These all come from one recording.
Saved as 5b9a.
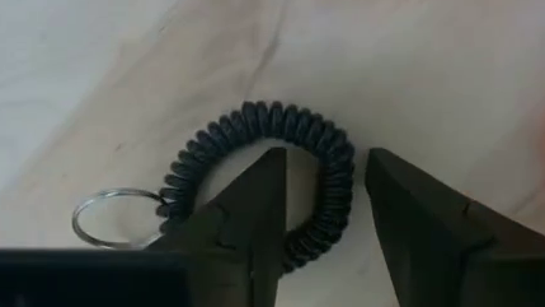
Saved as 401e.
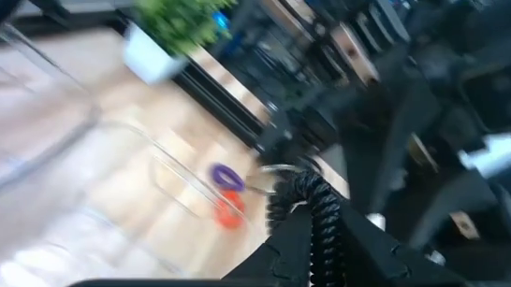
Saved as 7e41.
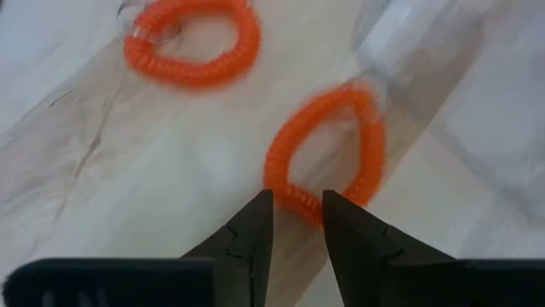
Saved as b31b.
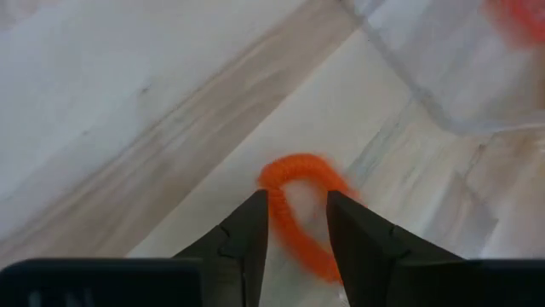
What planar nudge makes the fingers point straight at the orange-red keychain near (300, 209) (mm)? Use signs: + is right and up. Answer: (1, -8)
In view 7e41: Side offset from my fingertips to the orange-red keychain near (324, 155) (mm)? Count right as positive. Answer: 10
